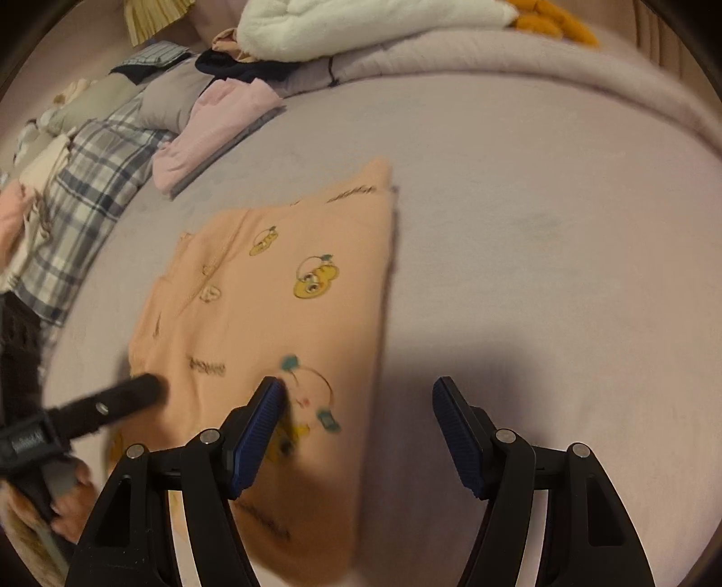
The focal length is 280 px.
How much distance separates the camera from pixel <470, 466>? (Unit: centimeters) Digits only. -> 6.8
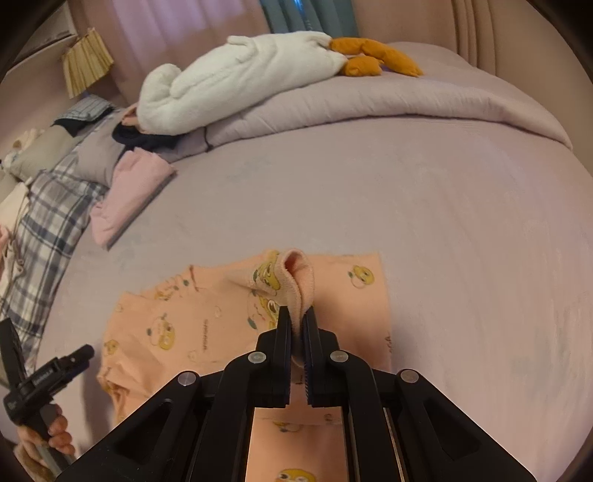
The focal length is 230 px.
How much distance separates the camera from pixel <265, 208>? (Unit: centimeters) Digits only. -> 31.8
